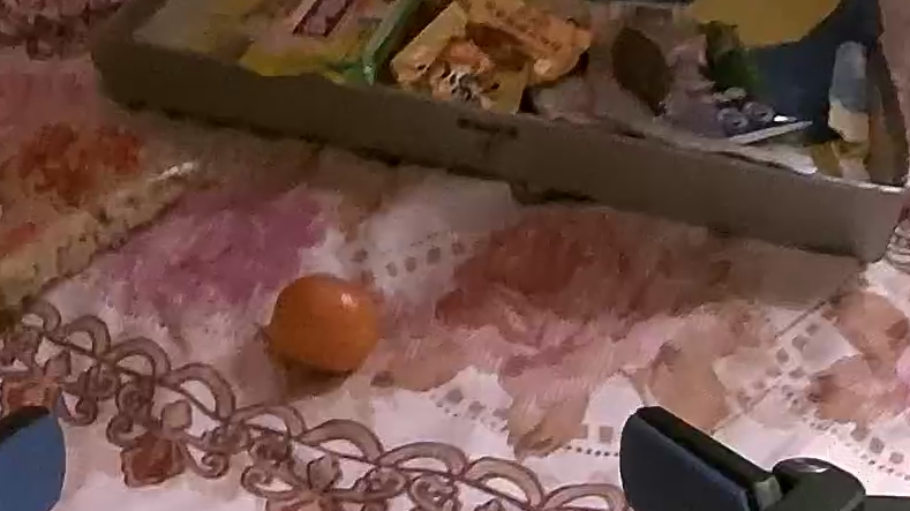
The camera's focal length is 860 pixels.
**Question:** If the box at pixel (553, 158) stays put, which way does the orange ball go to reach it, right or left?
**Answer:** right

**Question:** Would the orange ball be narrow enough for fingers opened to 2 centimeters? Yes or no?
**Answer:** no

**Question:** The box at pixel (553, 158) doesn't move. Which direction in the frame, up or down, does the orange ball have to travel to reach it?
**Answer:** up

